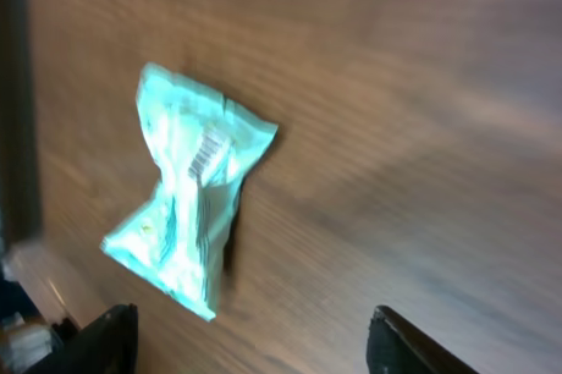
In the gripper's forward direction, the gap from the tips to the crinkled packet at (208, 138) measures 11.2 cm.
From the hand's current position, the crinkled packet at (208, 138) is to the left.
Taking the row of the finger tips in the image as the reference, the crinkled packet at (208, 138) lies above it.
